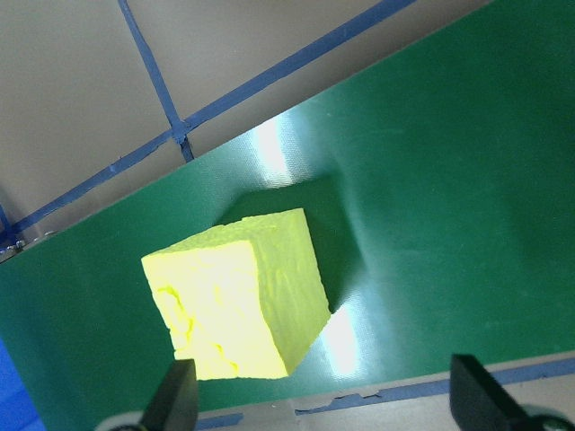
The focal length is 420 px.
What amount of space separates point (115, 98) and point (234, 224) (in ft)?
0.603

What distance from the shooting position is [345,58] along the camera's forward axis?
26.1 cm

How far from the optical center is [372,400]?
307mm

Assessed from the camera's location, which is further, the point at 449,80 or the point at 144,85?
the point at 144,85

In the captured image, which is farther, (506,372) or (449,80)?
(506,372)

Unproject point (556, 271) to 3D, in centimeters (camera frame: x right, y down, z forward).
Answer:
(11.6, 2.5, 18.1)

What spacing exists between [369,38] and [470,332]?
17.7 cm

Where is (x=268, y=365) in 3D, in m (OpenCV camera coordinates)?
(-0.010, 0.064, 0.176)

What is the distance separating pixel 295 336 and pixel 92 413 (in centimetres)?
22.9

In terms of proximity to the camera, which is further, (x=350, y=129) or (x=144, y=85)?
(x=144, y=85)

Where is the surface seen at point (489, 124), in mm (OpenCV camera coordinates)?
(85, -39, 179)

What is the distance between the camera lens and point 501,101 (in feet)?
0.575

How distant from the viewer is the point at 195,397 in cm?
14.5

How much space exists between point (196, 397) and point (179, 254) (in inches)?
2.43

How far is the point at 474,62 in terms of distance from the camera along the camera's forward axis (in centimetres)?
17.5

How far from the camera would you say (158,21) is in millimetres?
307

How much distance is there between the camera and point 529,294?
0.187 m

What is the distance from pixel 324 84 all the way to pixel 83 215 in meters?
0.254

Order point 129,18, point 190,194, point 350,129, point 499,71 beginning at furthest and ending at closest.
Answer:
point 129,18, point 190,194, point 350,129, point 499,71

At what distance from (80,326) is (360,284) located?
0.217 metres

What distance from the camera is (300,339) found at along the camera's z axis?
191 millimetres

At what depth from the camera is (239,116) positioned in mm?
298

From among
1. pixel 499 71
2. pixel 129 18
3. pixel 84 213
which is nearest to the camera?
pixel 499 71
